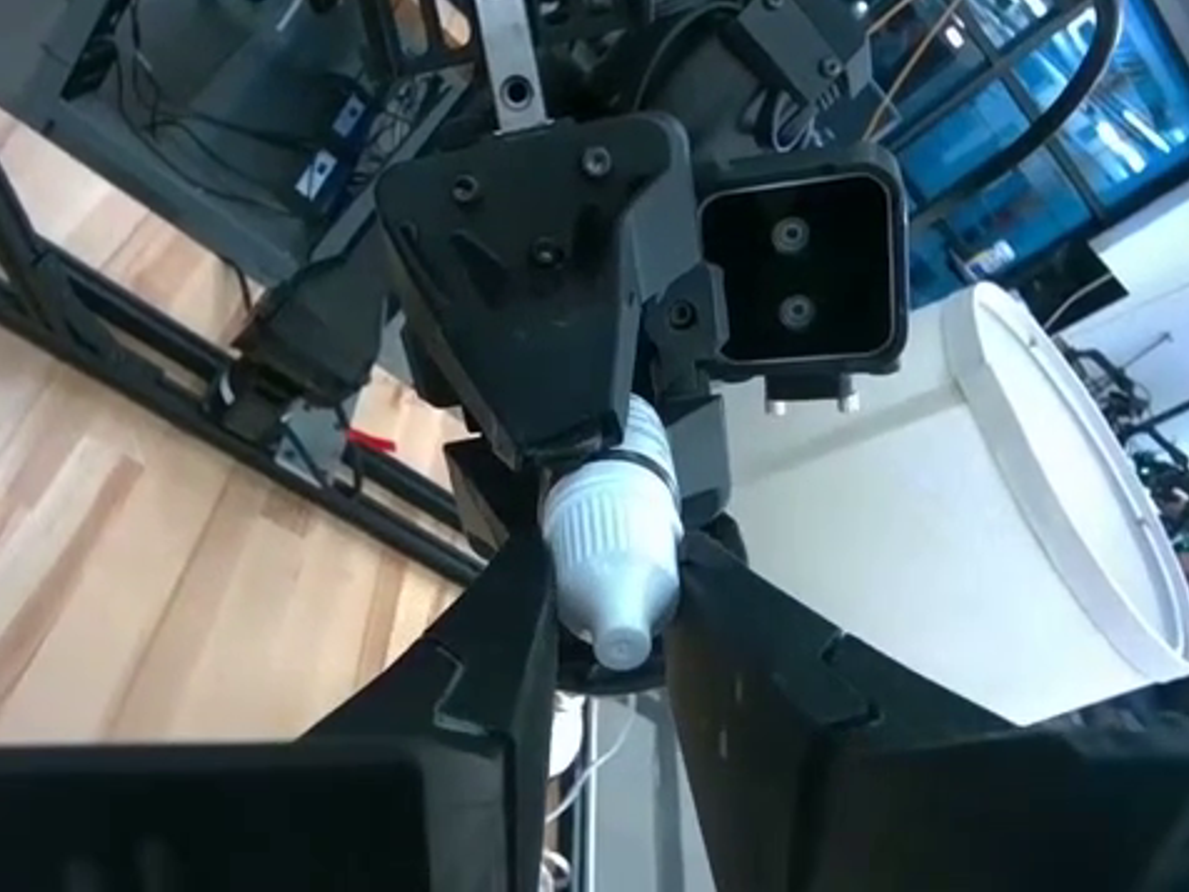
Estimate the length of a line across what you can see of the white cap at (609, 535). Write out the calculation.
Physical size ≈ 1.8 cm
Opposite edges: (547, 546), (680, 524)
Apparent size = √((680 - 547)² + (546 - 524)²) = 135 px
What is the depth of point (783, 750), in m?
0.066
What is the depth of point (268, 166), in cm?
189.5
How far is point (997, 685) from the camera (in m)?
0.372
